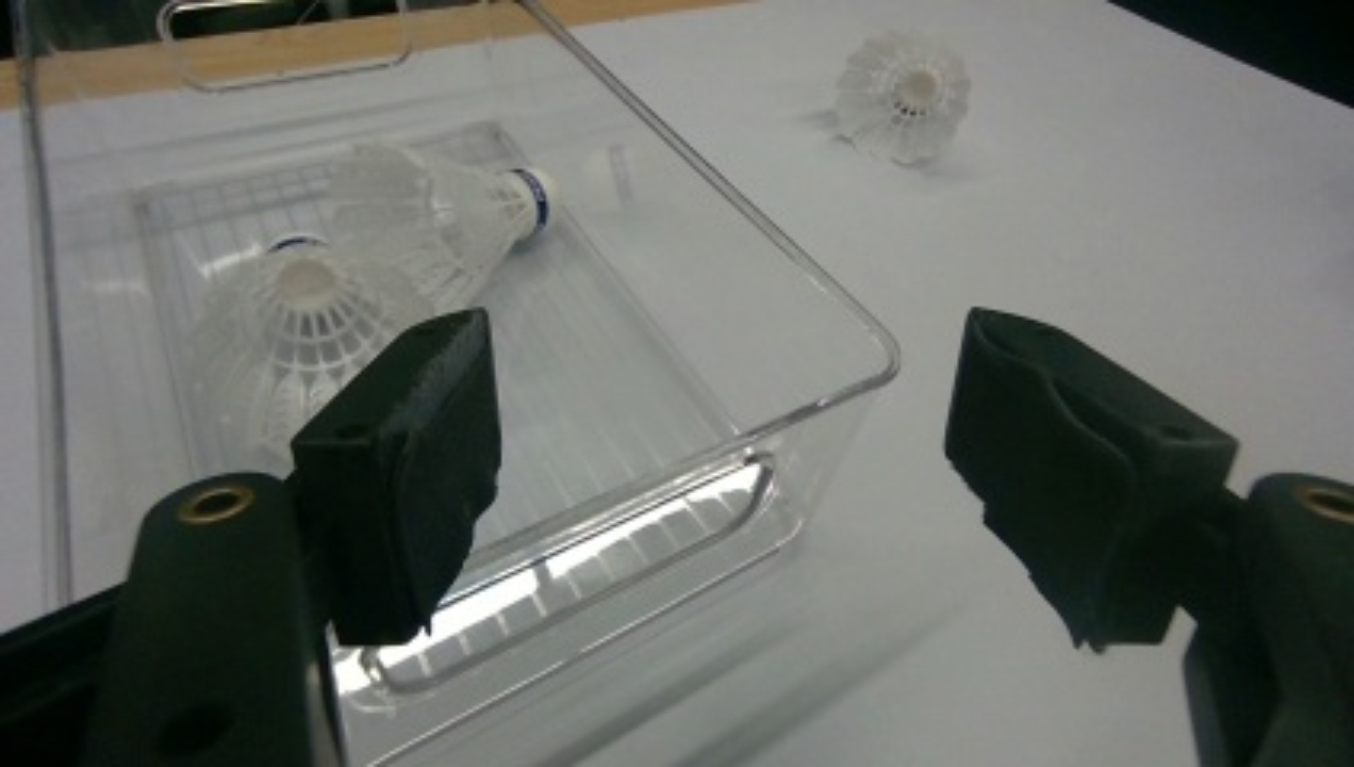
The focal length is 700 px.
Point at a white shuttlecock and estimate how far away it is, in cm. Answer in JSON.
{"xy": [905, 78], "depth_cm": 34.5}
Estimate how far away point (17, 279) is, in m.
0.242
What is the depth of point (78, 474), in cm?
12.4
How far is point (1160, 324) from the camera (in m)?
0.295
